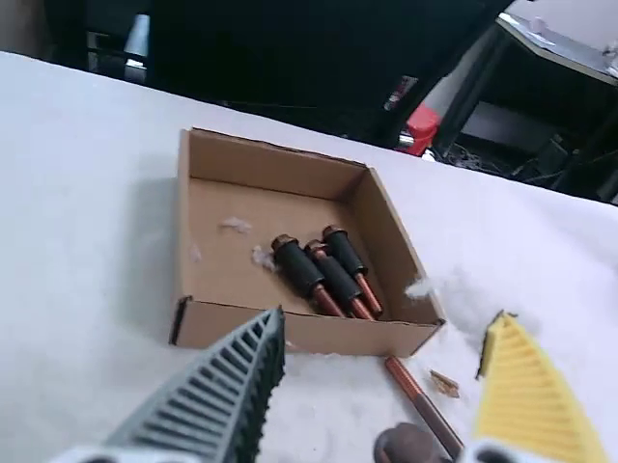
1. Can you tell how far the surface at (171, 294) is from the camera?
269 mm
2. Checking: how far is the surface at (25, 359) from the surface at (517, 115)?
2641 mm
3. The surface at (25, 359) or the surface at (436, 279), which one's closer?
The surface at (25, 359)
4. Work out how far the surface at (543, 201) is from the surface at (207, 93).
514 mm
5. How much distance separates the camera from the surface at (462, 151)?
2469 mm
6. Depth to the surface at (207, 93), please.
682 mm
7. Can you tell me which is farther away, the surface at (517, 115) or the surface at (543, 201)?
The surface at (517, 115)
